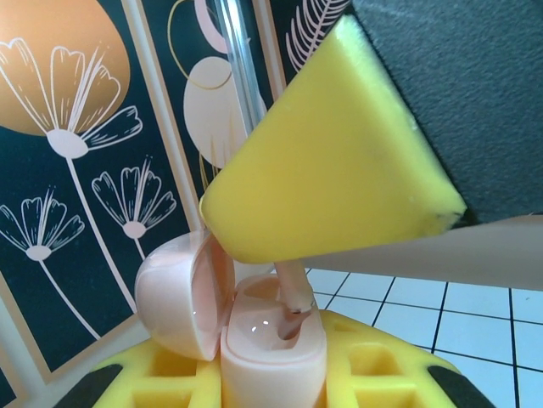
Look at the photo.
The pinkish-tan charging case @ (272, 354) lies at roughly 0.060 meters from the camera.
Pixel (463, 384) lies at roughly 0.057 meters from the camera.
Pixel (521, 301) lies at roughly 0.558 meters from the camera.
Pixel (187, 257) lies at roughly 0.067 meters from the camera.
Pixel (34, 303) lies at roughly 0.452 meters from the camera.
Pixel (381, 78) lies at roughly 0.045 meters from the camera.
